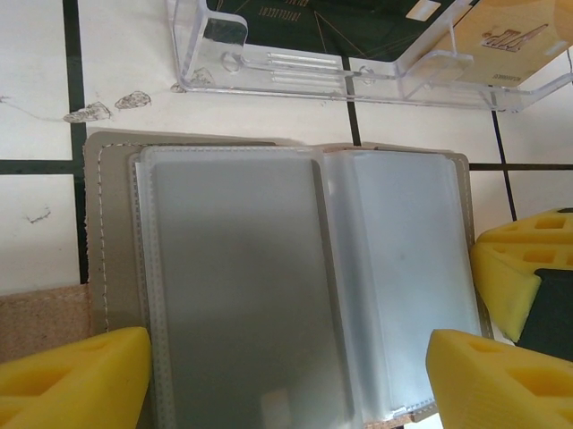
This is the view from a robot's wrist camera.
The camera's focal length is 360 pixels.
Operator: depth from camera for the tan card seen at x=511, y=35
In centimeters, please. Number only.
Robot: 15.6
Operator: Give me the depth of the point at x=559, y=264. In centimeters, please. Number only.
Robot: 12.6
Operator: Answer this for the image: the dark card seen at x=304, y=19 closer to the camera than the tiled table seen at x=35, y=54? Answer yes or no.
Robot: no
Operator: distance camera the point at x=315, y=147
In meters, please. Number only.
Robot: 0.135
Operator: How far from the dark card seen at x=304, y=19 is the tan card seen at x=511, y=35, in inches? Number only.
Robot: 4.0
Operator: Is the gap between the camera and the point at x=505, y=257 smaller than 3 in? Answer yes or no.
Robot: no
